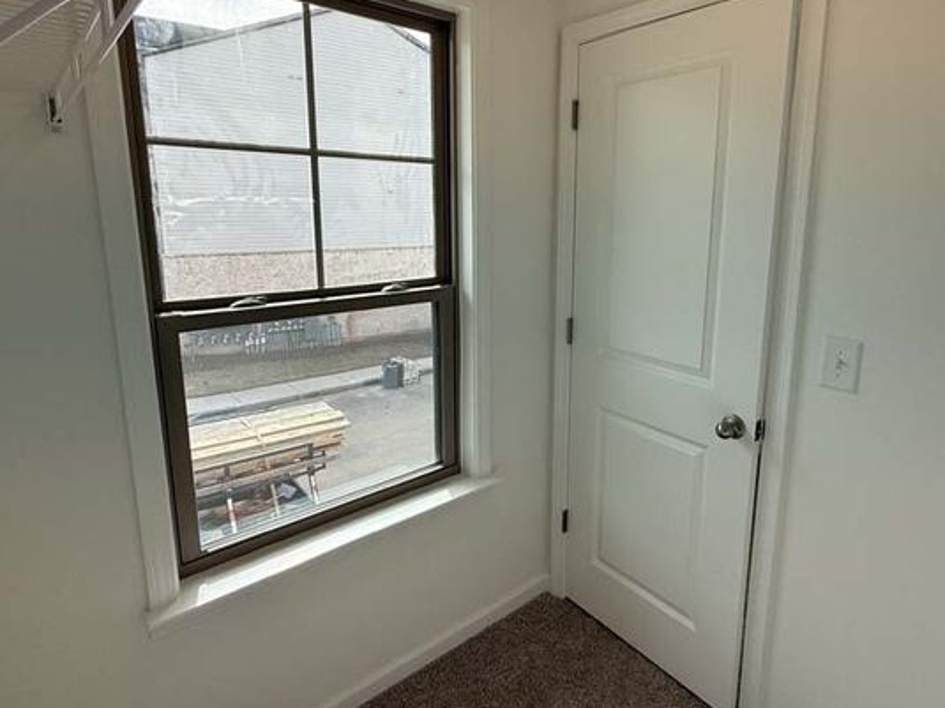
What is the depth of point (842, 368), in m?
1.37
